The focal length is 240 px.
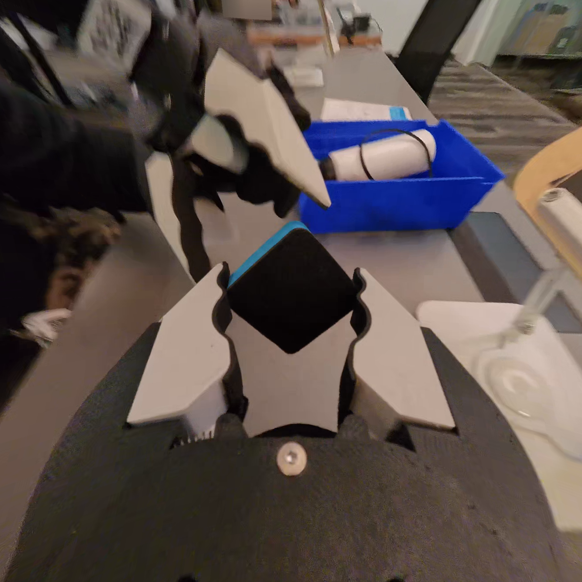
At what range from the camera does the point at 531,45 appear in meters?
3.264

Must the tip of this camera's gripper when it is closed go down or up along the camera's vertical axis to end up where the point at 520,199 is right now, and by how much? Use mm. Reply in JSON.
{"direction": "up", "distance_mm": 69}

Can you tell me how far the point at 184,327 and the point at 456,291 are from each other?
1.267ft

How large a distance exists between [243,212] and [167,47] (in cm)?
32.0

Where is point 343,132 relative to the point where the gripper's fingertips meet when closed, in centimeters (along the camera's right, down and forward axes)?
(10.2, -29.6, 32.6)

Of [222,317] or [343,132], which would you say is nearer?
[222,317]

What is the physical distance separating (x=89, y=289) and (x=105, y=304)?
4.2 cm

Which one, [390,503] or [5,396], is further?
[5,396]

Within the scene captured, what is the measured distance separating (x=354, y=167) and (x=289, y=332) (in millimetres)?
415

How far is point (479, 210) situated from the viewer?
0.470 m

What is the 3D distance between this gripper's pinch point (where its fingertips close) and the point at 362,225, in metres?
0.307

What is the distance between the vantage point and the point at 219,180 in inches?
7.33

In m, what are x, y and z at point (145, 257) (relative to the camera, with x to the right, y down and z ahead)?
(-0.233, -0.054, 0.391)

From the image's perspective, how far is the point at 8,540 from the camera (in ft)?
0.660

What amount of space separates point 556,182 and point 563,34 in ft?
17.808

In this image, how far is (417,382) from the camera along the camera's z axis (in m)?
0.069

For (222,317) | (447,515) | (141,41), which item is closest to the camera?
(447,515)

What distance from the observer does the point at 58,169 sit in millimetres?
308

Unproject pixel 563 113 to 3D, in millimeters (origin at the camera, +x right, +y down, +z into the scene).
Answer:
(2886, -1880, 2582)

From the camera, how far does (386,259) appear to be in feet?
1.287

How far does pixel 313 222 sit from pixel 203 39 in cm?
28.3

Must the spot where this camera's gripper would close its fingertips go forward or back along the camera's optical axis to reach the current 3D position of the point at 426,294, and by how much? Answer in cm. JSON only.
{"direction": "forward", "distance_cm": 19.9}

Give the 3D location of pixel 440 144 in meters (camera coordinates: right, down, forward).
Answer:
(0.289, -0.283, 0.472)

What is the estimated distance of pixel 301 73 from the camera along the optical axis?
99.1cm

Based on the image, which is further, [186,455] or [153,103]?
[153,103]

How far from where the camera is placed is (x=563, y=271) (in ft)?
0.710

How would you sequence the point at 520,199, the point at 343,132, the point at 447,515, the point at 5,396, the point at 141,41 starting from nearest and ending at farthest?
the point at 447,515, the point at 141,41, the point at 520,199, the point at 5,396, the point at 343,132
